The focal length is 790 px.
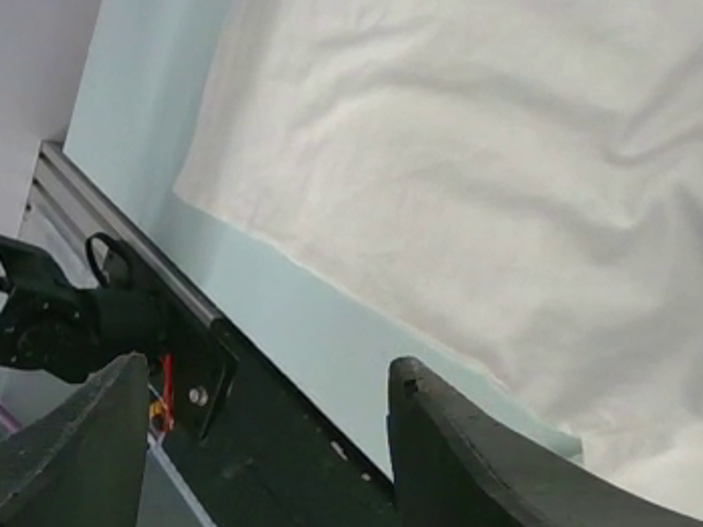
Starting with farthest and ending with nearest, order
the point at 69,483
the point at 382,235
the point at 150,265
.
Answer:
1. the point at 150,265
2. the point at 382,235
3. the point at 69,483

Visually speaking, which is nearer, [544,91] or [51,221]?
[544,91]

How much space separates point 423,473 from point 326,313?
0.37m

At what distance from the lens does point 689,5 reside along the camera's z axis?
1.075ft

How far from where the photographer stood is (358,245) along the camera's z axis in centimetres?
45.8

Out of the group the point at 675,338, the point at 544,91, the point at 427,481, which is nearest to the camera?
the point at 427,481

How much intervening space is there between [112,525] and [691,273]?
0.886 ft

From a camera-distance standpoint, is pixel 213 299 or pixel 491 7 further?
pixel 213 299

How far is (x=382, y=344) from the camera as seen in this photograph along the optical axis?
1.449ft

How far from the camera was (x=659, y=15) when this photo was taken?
1.104ft

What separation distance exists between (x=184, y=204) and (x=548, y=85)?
0.32m

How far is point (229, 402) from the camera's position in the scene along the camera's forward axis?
53.7 centimetres

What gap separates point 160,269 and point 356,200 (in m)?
0.21

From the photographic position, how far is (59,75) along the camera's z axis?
77.8 cm

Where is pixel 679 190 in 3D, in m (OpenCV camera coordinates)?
(0.129, -0.029, 0.326)

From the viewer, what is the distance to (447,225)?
1.349ft

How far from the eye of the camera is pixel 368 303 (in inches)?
17.69

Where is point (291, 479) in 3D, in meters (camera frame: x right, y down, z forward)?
(-0.037, 0.134, 0.485)

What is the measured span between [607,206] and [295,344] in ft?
0.72

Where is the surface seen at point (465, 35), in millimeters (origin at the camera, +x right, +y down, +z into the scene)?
(57, -116, 410)

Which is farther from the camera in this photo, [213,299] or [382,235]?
[213,299]

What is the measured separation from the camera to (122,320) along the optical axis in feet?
1.83

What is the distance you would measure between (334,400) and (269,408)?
0.06m
